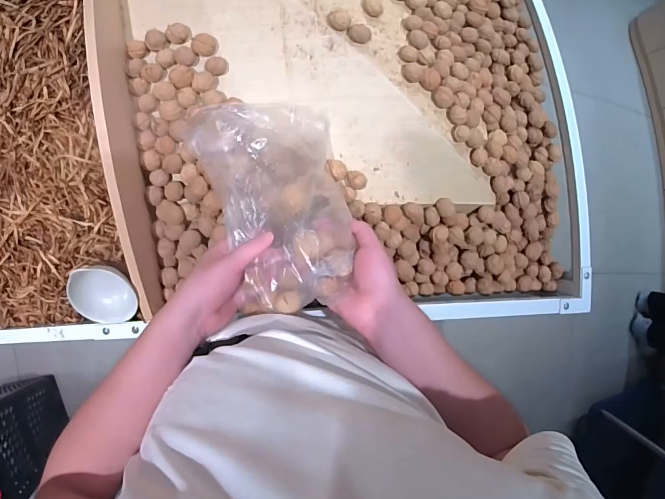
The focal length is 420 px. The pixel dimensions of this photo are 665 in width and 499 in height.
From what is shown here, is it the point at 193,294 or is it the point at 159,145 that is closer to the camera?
the point at 193,294

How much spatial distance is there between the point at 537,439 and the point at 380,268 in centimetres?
23.8

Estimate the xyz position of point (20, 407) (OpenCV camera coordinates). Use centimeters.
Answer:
(-101.4, 49.4, 100.0)

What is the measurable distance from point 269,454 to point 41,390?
4.587 ft

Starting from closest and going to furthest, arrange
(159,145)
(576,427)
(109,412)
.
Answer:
(109,412) < (159,145) < (576,427)

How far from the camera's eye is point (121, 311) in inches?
21.92

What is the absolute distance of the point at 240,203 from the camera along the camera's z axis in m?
0.474

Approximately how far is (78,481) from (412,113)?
0.635m

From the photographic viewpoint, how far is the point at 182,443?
0.286 meters

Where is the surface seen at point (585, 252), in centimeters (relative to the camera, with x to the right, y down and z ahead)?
(44.6, -1.7, 62.4)

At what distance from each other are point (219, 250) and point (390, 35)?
425 millimetres

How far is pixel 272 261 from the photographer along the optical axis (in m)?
0.471

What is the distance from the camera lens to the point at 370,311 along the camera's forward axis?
43.7cm

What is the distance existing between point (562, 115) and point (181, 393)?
73.4cm

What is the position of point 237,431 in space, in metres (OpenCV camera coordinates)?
(-0.069, 0.136, 0.284)

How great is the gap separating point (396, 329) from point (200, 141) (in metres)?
0.348

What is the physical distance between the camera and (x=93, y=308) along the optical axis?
0.530m

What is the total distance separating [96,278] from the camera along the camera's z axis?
52.2cm

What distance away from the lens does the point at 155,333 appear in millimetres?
386

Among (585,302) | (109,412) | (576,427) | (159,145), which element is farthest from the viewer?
(576,427)

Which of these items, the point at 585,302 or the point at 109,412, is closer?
the point at 109,412

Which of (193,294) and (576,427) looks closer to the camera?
(193,294)

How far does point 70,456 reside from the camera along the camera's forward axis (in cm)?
31.1
